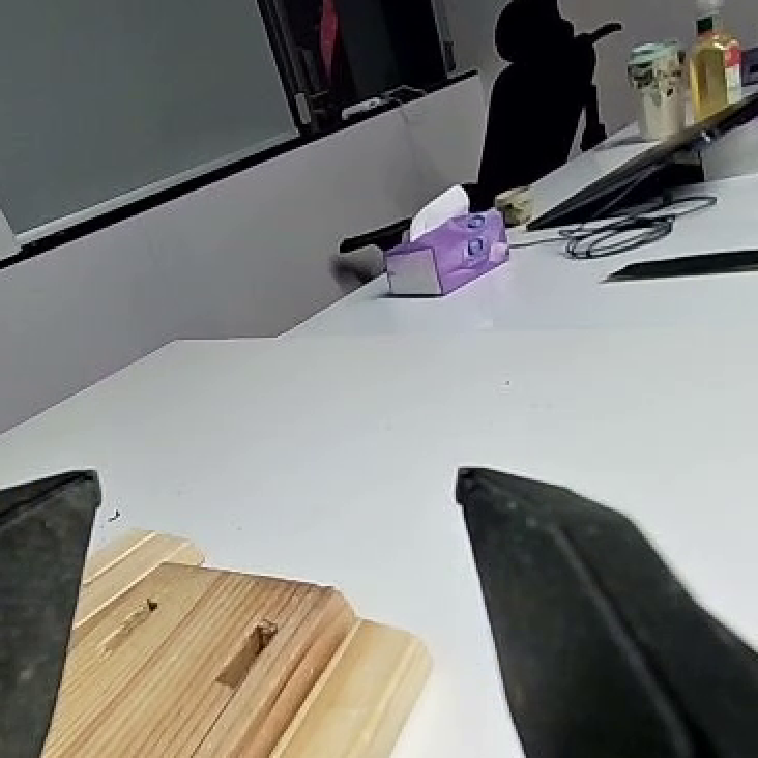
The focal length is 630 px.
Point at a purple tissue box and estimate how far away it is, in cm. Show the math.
Pixel: (456, 253)
Endpoints: (389, 286), (504, 229)
Apparent size = sqrt((504 - 389)^2 + (286 - 229)^2) = 128 px
Actual size ≈ 14.6 cm
Depth = focal length * actual size / apparent size = 630 * 14.6 / 128 = 71.9 cm
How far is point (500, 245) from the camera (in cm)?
74.4
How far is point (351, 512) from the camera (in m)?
0.401
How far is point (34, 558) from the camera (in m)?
0.079
